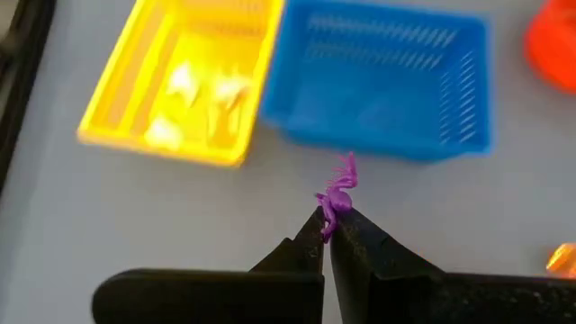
pixel (121, 220) camera distance: 9 inches.
viewer distance to pixel (465, 125): 8 inches.
pixel (350, 194) z distance from camera: 9 inches.
pixel (465, 41) depth from viewpoint: 9 inches.
